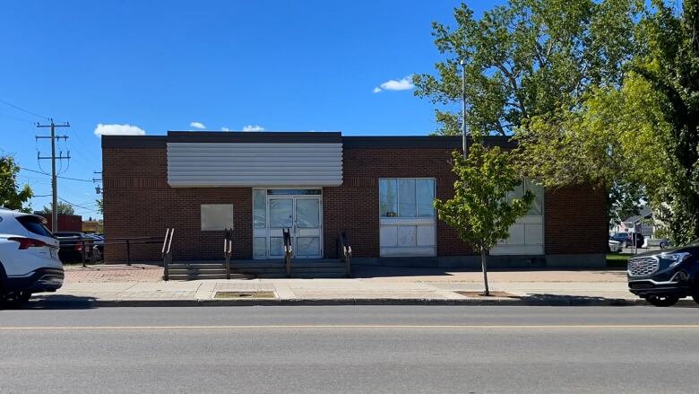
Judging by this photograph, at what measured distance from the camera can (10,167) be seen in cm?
2516

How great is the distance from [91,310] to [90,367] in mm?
5891

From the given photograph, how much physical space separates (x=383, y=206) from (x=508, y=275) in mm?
4908

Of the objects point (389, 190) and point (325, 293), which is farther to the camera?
point (389, 190)

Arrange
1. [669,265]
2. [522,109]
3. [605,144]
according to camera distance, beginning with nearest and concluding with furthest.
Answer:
[669,265] → [605,144] → [522,109]

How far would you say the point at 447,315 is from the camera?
467 inches

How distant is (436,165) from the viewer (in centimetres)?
2258

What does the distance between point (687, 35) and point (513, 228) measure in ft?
28.3

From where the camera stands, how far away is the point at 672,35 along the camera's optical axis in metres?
17.5

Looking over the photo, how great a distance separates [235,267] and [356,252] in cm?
461

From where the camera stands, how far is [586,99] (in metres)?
24.2

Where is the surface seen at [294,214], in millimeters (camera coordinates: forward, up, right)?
(22125, -618, -1899)

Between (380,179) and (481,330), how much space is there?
12855 mm

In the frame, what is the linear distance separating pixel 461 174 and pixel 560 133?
835 centimetres

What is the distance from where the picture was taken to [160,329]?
9555mm

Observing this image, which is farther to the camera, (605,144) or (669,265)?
(605,144)

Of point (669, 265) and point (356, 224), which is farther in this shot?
point (356, 224)

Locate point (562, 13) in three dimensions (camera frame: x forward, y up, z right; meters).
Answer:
(32.41, 9.27, 10.74)

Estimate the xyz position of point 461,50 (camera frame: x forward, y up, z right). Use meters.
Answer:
(34.84, 7.93, 6.06)

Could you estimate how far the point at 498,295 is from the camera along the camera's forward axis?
15.3 metres

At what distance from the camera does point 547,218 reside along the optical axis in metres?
23.3

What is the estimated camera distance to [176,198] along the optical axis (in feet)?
70.2

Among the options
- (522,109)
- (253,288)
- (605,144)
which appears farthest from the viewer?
(522,109)
